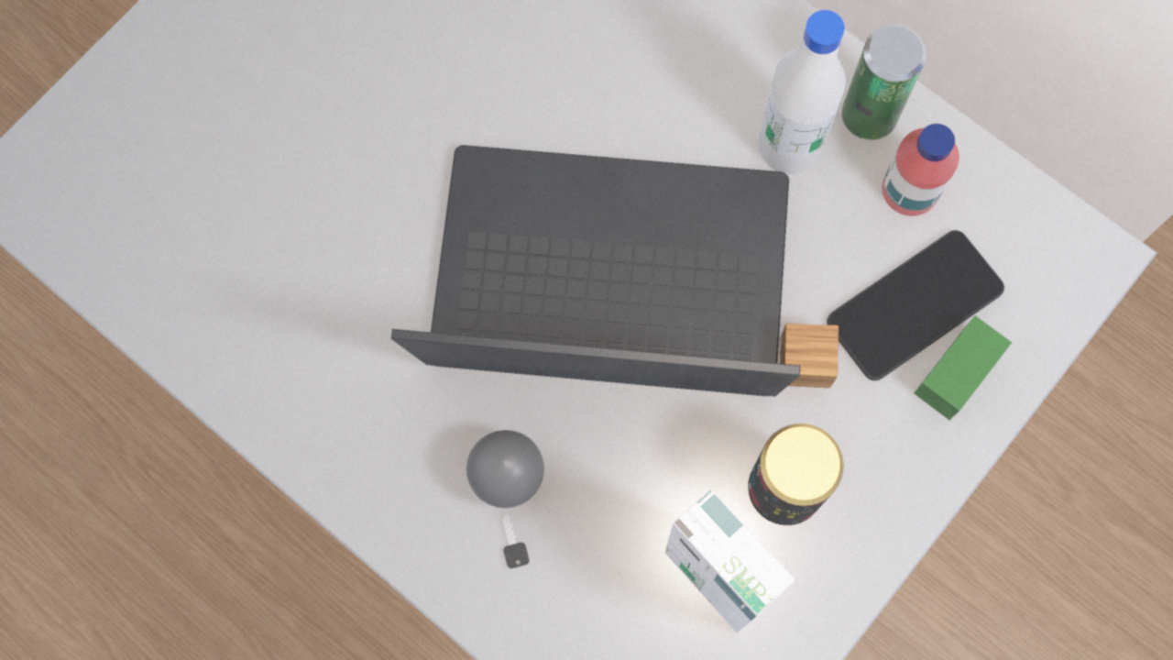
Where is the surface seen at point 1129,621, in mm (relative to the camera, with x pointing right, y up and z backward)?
(730, -393, -1953)

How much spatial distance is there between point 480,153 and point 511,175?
0.04 m

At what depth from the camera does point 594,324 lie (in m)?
1.29

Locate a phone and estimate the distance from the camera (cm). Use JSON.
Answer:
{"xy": [915, 304], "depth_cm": 129.8}

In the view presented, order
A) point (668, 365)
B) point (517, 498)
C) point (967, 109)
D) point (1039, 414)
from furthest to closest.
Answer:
point (1039, 414) > point (967, 109) > point (517, 498) > point (668, 365)

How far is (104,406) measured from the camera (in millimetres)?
2059

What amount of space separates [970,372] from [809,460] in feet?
0.64

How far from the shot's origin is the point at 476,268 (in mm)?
1310

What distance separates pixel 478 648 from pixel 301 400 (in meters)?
0.27

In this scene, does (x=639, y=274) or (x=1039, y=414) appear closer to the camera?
(x=639, y=274)

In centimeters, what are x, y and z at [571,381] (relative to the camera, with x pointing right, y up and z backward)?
(-1.3, -4.6, -129.3)

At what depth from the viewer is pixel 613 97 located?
1367 mm

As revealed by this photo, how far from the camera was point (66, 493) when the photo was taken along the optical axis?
2026mm

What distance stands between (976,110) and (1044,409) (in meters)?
0.52

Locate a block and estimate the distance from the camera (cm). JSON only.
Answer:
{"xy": [811, 353], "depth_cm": 125.0}

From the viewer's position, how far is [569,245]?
4.316ft

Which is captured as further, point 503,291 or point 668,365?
point 503,291

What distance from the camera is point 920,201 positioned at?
4.240 feet

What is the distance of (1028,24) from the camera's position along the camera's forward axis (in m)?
1.50
